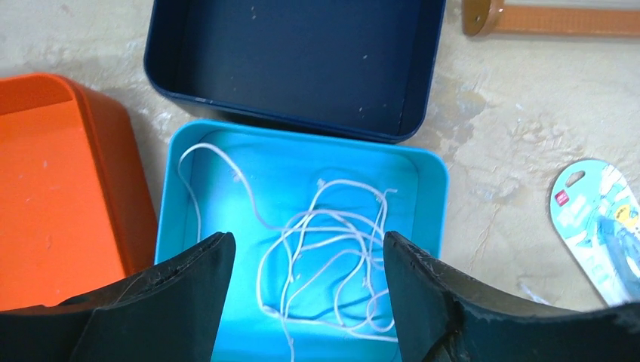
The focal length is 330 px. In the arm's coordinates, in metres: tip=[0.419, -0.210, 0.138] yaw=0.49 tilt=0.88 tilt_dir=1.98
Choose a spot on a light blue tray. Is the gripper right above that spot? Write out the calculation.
Light blue tray: pixel (285, 160)
Where the gripper would land: (300, 220)
Error right in the image ≈ -0.012 m
Error up in the image ≈ 0.050 m
Image right, in the arm's axes = (cos(yaw), sin(yaw)) = (cos(0.49), sin(0.49)) = (0.882, 0.471)
Image up, in the arm's axes = (-sin(yaw), cos(yaw)) = (-0.471, 0.882)
Move = error right * image right + error up * image up = -0.012 * (0.882, 0.471) + 0.050 * (-0.471, 0.882) = (-0.034, 0.038) m
Target = tip + move = (0.419, -0.210) + (-0.034, 0.038) = (0.385, -0.172) m
Distance to move = sqrt((-0.034)^2 + 0.038^2) = 0.051 m
Lined up (within 0.02 m)? 0.051 >= 0.02, so no
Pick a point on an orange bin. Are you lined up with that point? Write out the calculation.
Orange bin: pixel (78, 224)
Where the gripper would land: (300, 220)
Error right in the image ≈ -0.170 m
Error up in the image ≈ -0.004 m
Image right, in the arm's axes = (cos(yaw), sin(yaw)) = (cos(0.49), sin(0.49)) = (0.882, 0.471)
Image up, in the arm's axes = (-sin(yaw), cos(yaw)) = (-0.471, 0.882)
Move = error right * image right + error up * image up = -0.170 * (0.882, 0.471) + (-0.004) * (-0.471, 0.882) = (-0.148, -0.084) m
Target = tip + move = (0.419, -0.210) + (-0.148, -0.084) = (0.271, -0.294) m
Distance to move = sqrt((-0.148)^2 + (-0.084)^2) = 0.170 m
Lined up (within 0.02 m)? 0.170 >= 0.02, so no
